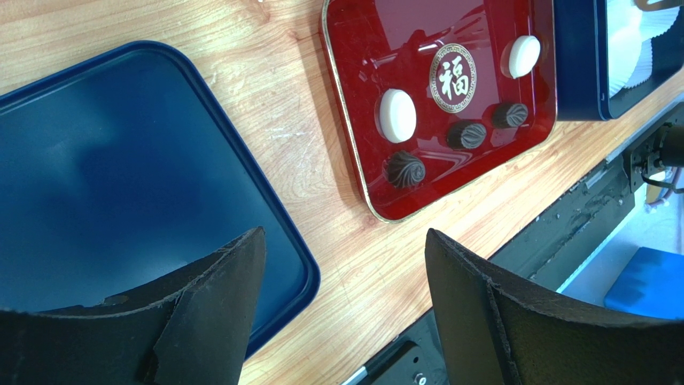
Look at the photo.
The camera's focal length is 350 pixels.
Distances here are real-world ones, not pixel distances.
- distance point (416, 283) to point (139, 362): 27.7 cm
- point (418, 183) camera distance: 28.7 cm
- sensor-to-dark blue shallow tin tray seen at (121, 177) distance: 18.0 cm
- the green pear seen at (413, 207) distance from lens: no green pear visible
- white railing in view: N
